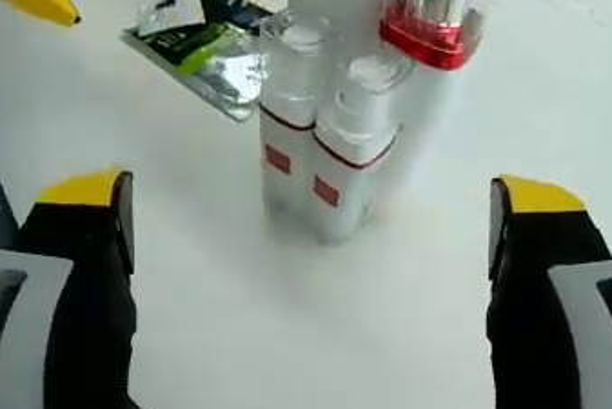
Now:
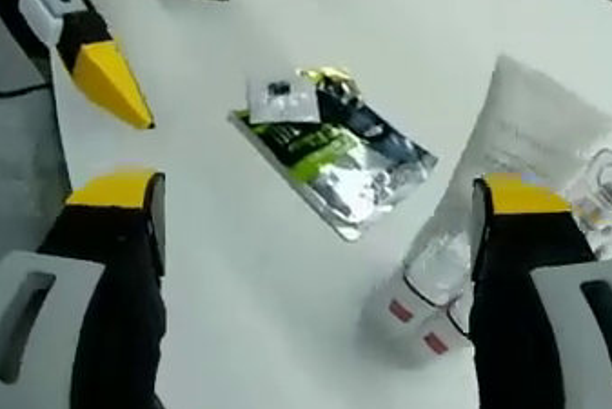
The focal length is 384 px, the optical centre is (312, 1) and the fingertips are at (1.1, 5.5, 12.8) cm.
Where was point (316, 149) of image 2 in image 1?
[202, 45]
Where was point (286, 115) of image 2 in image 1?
[172, 22]
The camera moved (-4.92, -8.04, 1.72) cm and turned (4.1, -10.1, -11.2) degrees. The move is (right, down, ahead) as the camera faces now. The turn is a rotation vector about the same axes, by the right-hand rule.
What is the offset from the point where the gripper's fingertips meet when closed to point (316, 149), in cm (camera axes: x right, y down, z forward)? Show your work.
Match in image 1: (202, 45)
Lens distortion: too large to triangulate
Estimated depth ≈ 31.5 cm
Right of the camera ≈ 0.4 cm
Down from the camera ≈ 12.8 cm
From the fingertips = (right, down, depth) − fingertips = (0.4, 12.8, 31.5) − (1.1, 5.5, 12.8) = (-0.7, 7.3, 18.7) cm
Between the fingers? no
